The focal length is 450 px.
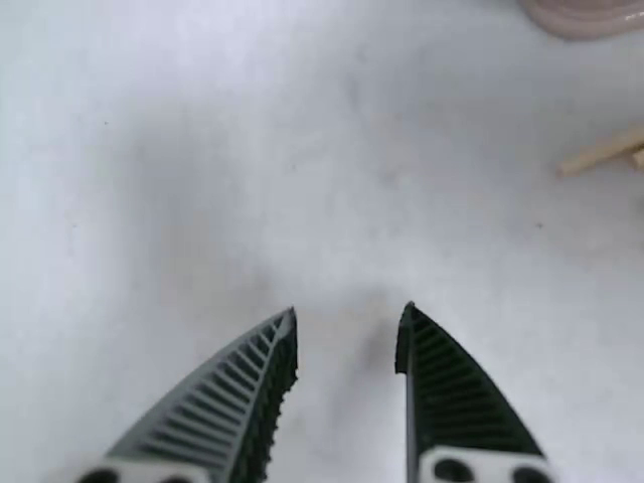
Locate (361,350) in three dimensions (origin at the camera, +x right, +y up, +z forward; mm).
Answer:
(15, -41, 173)

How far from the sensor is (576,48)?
159mm

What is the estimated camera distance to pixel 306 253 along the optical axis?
0.18m

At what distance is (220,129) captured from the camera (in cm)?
20.2

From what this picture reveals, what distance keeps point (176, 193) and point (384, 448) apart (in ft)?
0.45

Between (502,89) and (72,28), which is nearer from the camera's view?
(502,89)

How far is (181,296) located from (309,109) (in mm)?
97

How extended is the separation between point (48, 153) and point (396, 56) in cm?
18.1

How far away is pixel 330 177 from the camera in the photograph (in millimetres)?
182

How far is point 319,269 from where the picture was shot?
0.590ft

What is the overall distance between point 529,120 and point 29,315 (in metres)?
0.24

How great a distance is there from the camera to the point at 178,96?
8.36 inches

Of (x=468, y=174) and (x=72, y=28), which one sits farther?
(x=72, y=28)

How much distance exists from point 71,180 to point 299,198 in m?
0.12

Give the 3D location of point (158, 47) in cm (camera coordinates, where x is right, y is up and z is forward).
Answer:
(-7.9, 9.3, 22.0)

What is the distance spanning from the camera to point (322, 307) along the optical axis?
0.590ft

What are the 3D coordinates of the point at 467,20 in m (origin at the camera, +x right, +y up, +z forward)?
(0.055, 0.083, 0.171)

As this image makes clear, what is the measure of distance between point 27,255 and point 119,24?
0.12 meters

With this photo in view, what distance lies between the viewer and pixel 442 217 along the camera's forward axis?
6.56 inches

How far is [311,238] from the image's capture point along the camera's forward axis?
0.18 metres

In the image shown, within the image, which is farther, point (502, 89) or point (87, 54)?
point (87, 54)
